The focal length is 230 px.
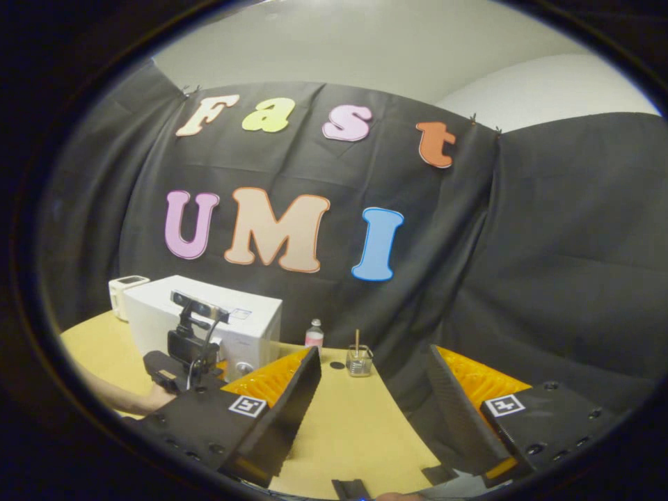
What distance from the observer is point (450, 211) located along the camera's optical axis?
0.869 meters

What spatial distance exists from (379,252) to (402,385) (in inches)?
30.77

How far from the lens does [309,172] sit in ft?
2.909

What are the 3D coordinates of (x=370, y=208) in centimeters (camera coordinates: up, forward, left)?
(19.6, 88.7, -14.5)

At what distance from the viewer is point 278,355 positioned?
0.738 metres

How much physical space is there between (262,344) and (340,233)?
0.562 meters

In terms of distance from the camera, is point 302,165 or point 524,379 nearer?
point 524,379

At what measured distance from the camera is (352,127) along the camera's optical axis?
2.980ft

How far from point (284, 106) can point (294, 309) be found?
1.079m

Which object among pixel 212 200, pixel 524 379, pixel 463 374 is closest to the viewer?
pixel 463 374

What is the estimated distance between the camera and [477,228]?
0.854m

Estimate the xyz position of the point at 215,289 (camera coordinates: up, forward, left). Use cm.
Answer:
(-14.7, 70.1, 42.6)

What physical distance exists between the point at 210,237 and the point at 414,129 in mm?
1077

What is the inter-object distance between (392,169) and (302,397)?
0.969m

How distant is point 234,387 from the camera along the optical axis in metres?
0.086

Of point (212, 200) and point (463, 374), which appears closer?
point (463, 374)

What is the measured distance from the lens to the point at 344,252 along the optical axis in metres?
0.879

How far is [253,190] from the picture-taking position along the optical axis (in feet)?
2.797

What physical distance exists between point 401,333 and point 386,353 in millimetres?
128

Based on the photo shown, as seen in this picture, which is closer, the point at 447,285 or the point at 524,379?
the point at 524,379

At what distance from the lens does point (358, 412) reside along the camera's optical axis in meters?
0.475

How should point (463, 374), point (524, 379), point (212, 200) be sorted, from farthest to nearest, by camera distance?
point (212, 200)
point (524, 379)
point (463, 374)

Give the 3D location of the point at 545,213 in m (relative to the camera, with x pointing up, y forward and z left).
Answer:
(0.165, 0.522, -0.741)
